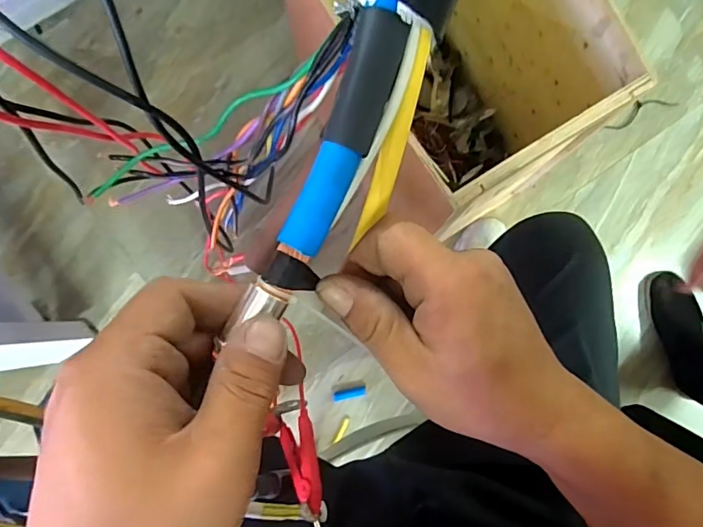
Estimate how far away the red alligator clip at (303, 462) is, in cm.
38.8
